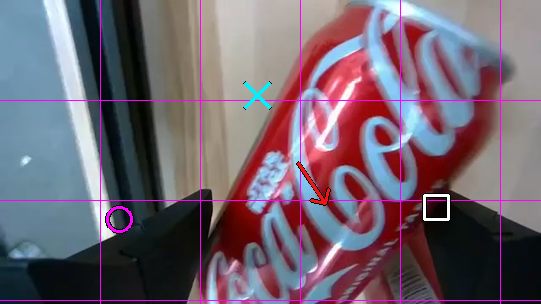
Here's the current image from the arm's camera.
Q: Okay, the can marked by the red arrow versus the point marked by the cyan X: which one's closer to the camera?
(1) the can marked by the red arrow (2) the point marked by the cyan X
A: 1
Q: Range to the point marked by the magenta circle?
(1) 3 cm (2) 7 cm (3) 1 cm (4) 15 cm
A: 4
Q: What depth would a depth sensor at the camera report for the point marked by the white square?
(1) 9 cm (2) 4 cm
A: 1
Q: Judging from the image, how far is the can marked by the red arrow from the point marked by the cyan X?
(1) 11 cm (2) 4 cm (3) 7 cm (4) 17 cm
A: 3
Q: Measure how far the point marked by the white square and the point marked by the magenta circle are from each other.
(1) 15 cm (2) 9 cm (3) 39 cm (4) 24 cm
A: 1
